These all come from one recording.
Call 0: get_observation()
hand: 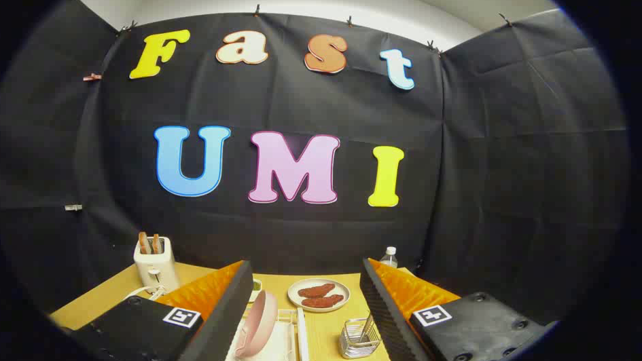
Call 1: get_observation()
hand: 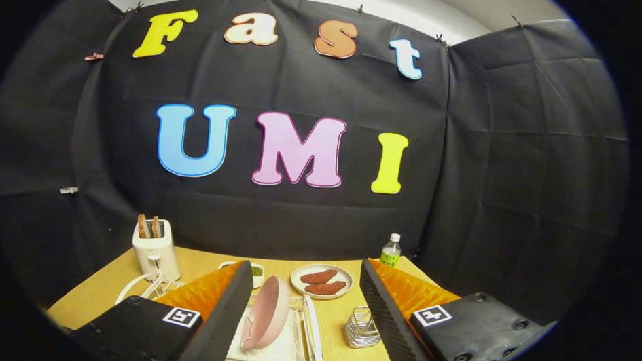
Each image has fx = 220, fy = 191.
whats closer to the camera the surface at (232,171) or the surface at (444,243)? the surface at (232,171)
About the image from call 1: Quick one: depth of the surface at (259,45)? 0.73m
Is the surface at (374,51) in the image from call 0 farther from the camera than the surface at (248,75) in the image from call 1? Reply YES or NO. YES
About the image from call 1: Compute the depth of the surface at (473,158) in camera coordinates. 0.86m
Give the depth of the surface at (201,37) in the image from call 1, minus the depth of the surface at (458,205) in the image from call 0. -0.23m
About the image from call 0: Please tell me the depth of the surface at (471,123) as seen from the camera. 0.86m
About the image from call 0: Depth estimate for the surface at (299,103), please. 0.84m
